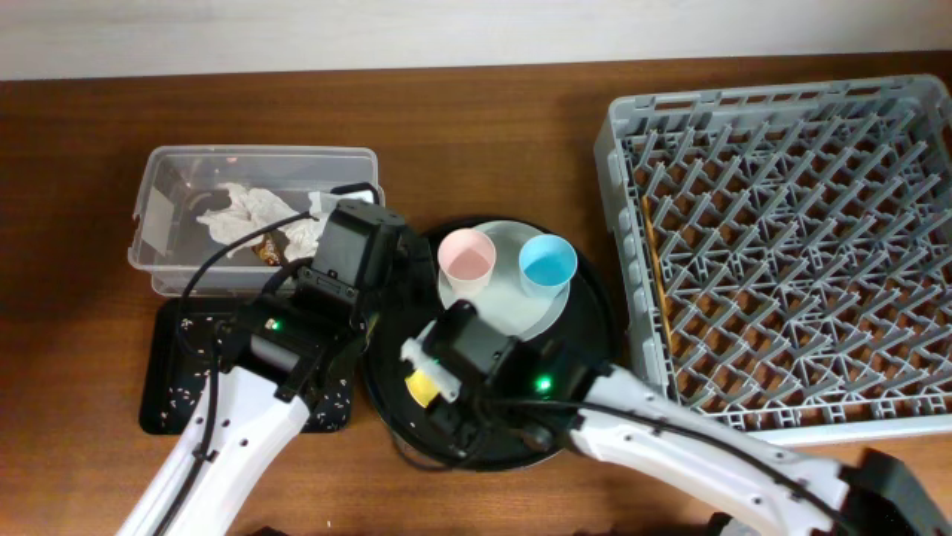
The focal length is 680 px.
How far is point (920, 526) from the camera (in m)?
0.43
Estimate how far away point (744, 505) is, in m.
0.44
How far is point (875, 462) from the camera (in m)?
0.42
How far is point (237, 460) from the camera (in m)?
0.43
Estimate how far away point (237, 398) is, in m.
0.45
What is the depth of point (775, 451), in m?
0.45
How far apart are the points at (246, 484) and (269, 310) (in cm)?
11.8
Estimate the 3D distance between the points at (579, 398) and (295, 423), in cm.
21.0
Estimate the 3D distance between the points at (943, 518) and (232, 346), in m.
0.49
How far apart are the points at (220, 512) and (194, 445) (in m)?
0.05
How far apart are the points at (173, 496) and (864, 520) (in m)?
0.45
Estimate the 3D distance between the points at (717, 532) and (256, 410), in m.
0.49
